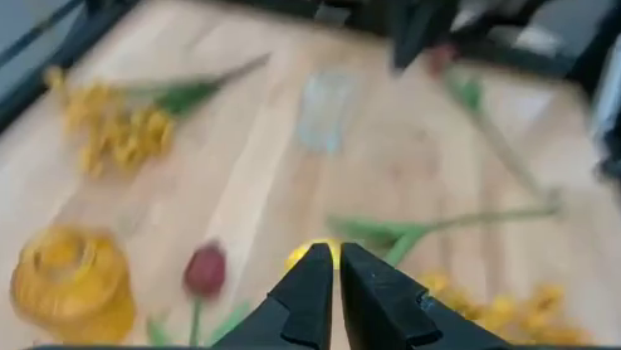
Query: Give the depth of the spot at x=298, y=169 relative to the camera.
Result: 46.7 cm.
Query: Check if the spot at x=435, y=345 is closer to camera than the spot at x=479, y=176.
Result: Yes.
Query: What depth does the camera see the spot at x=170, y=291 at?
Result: 34.8 cm.
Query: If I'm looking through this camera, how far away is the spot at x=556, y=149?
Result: 56.2 cm.
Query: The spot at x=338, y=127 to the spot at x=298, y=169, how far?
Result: 6.5 cm.
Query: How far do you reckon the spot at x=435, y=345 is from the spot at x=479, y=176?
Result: 48.3 cm.
